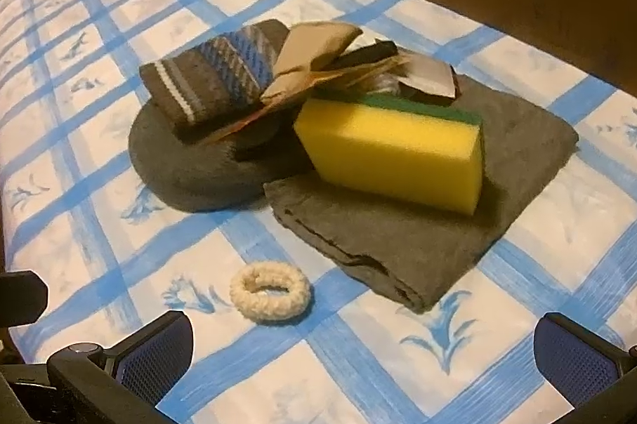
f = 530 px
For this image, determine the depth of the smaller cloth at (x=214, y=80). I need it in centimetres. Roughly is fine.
42
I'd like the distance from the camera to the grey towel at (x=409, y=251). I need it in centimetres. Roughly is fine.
32
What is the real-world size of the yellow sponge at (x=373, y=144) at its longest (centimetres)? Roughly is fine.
12
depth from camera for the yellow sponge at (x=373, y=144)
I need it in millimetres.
308
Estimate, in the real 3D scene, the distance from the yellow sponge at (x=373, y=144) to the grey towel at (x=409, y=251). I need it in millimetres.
70
